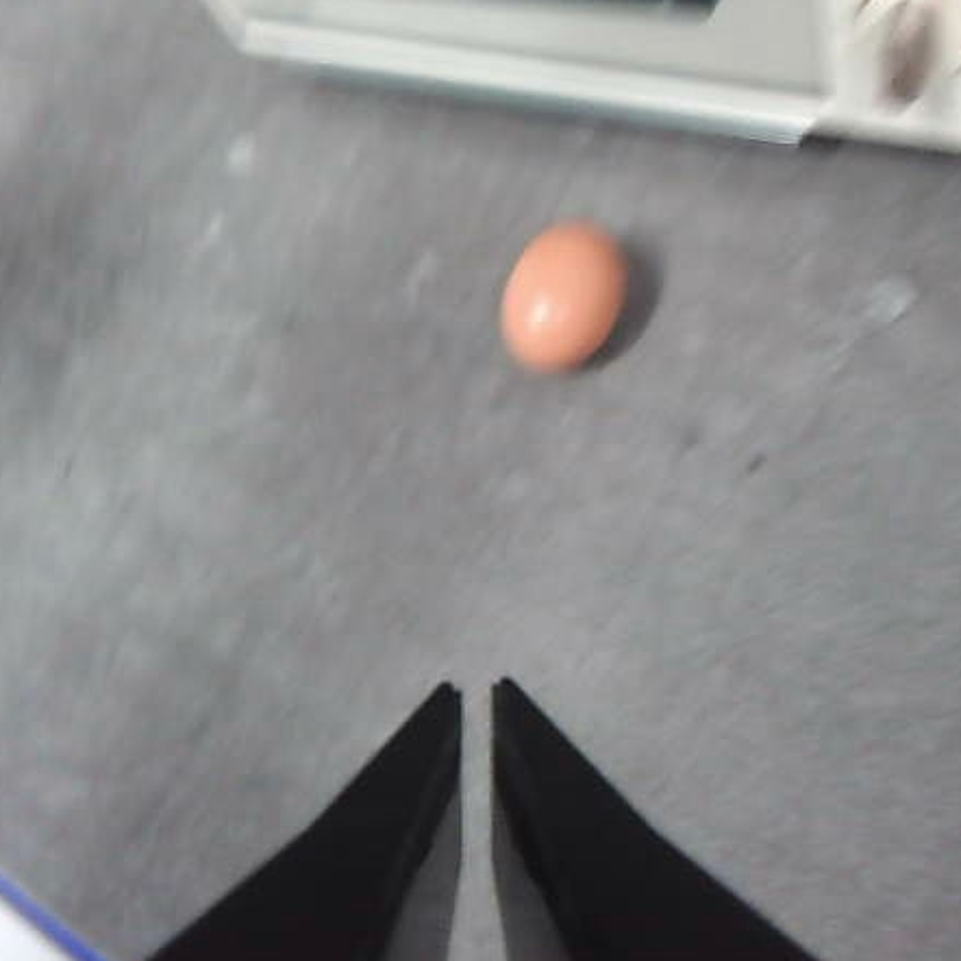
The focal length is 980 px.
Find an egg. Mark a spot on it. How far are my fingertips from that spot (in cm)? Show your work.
Where the fingertips would meet: at (479, 710), depth ≈ 12.3 cm
Egg: at (564, 294), depth ≈ 35.6 cm
Forward = object depth - fingertip depth = 35.6 - 12.3 = 23.3 cm
Right of the fingertips ≈ 3.3 cm
Down from the fingertips ≈ -9.5 cm
Straight-line distance = sqrt(forward^2 + right^2 + down^2) = sqrt(23.3^2 + 3.3^2 + (-9.5)^2) = 25.4 cm
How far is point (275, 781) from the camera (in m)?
0.353
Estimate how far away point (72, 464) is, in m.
0.448
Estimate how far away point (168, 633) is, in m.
0.394
